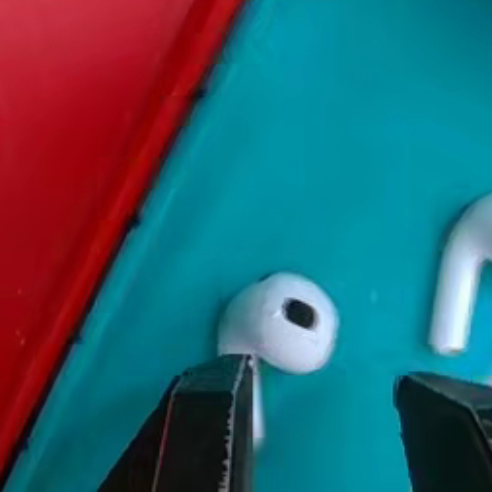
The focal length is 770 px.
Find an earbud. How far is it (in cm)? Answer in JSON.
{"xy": [279, 319], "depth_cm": 11.2}
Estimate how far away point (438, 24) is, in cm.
11.3
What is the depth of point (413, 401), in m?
0.093
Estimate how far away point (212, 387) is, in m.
0.082
